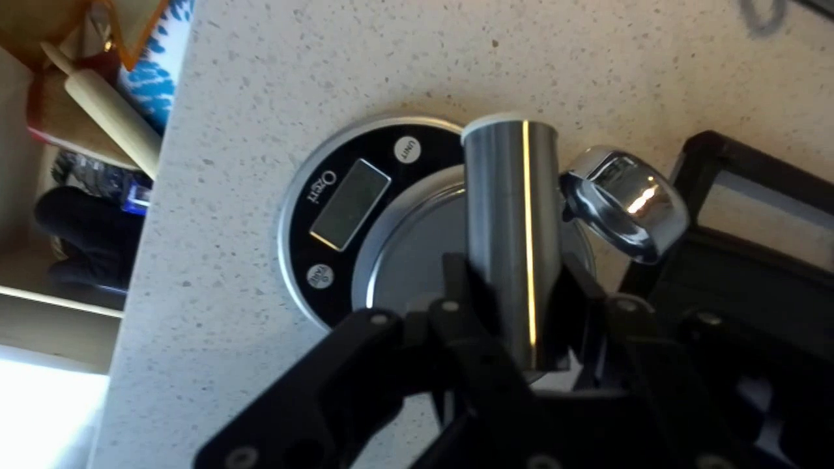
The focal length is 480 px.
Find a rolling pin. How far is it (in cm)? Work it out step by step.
Location: (100, 99)
Edges: (91, 117), (117, 92)
Apparent size = √((117 - 91)² + (117 - 92)²) = 36 px
Physical size ≈ 5.9 cm
Depth = focal length × physical size / apparent size = 480 × 5.9 / 36 = 78.7 cm
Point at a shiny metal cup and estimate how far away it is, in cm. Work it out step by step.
Location: (623, 199)
Edges: (574, 161), (675, 240)
Apparent size = √((675 - 574)² + (240 - 161)²) = 128 px
Physical size ≈ 6.0 cm
Depth = focal length × physical size / apparent size = 480 × 6.0 / 128 = 22.5 cm
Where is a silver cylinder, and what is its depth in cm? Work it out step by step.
Location: (511, 168)
Edges: (467, 245), (560, 241)
Apparent size = √((560 - 467)² + (245 - 241)²) = 93 px
Physical size ≈ 3.1 cm
Depth = focal length × physical size / apparent size = 480 × 3.1 / 93 = 16.0 cm
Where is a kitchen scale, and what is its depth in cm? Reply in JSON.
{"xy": [372, 222], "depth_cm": 28.2}
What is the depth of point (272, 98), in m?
0.273
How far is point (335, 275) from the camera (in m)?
0.286
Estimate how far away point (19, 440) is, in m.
0.721
